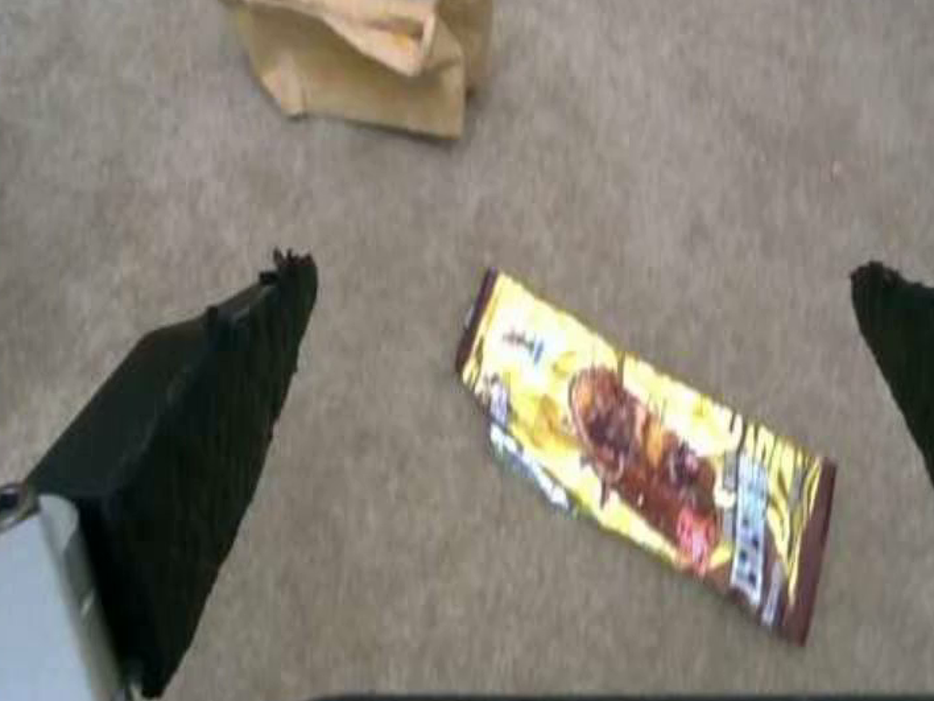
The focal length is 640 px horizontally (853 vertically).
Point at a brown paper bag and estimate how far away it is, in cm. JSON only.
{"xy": [347, 50], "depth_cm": 41.8}
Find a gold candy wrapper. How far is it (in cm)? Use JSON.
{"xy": [624, 446], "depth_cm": 35.4}
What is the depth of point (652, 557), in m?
0.335
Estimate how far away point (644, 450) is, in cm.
35.4
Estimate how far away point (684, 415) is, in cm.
36.0
